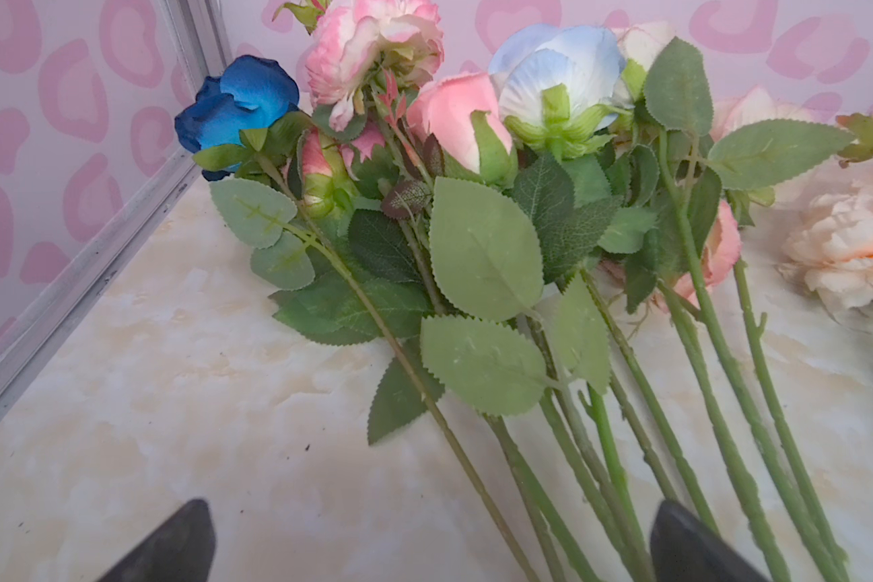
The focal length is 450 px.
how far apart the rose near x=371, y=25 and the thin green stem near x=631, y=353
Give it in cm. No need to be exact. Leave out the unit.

20

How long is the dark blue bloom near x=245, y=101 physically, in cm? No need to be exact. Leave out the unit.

7

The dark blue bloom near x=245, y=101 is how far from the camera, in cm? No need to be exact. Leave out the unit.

25

